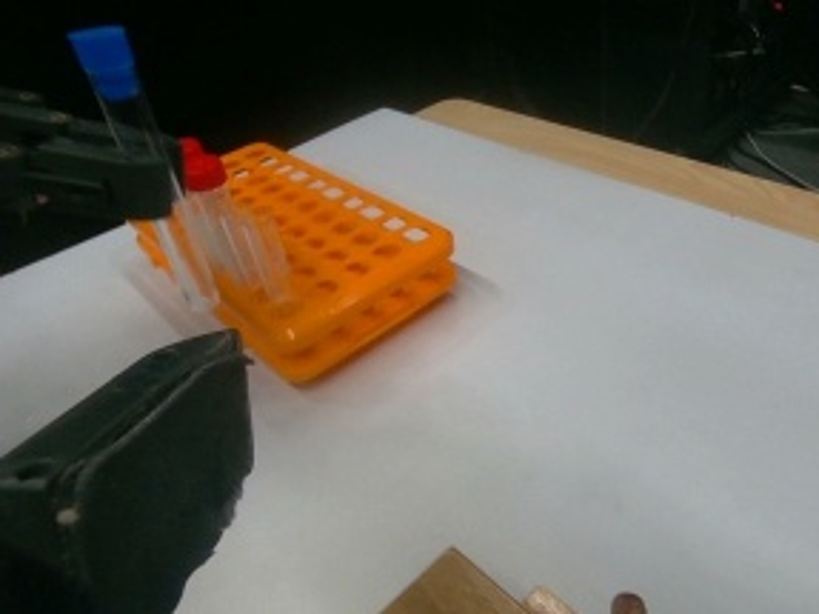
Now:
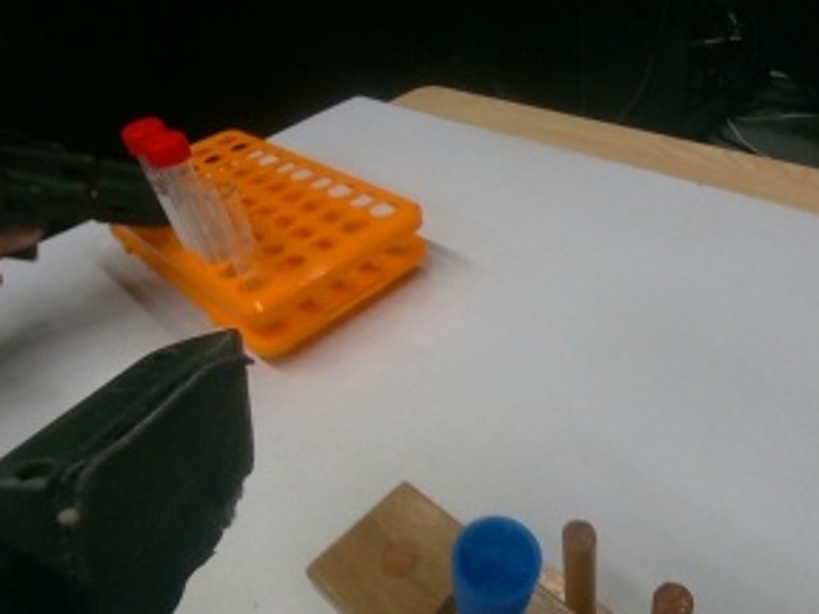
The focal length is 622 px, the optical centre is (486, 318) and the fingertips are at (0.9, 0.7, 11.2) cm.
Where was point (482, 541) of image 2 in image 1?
out of view
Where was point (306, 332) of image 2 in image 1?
[335, 359]
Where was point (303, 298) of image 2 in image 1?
[335, 325]
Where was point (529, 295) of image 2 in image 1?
[560, 328]
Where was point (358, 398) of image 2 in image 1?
[387, 429]
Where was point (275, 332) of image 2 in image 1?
[304, 359]
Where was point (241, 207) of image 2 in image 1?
[272, 226]
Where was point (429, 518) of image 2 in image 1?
[478, 588]
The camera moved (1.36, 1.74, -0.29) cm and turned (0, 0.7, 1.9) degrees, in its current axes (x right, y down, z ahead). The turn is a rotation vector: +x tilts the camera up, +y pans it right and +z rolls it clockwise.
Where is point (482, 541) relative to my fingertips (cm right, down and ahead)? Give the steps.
Match in image 1: out of view, so can't triangulate
Depth by eye: about 11.3 cm
Right of the camera = (x - centre x) * depth / focal length = (482 - 486) * 11.3 / 622 = -0.1 cm
Down from the camera = (y - centre y) * depth / focal length = (541 - 318) * 11.3 / 622 = 4.1 cm
Offset = (right, down, depth) - fingertips = (-0.1, 4.1, 11.3) - (0.9, 0.7, 11.2) = (-1.0, 3.4, 0.1) cm
Between the fingers? no
